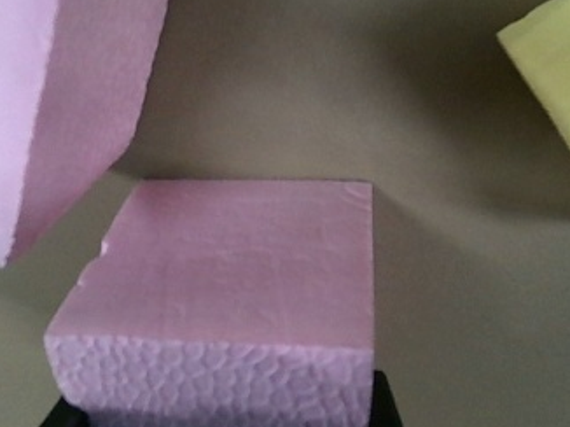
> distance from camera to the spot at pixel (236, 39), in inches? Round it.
Estimated at 6 in.
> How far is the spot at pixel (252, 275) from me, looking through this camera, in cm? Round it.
I'd say 14 cm.
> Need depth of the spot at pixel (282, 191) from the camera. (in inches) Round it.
It's 7 in away.
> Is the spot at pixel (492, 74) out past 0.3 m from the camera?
no
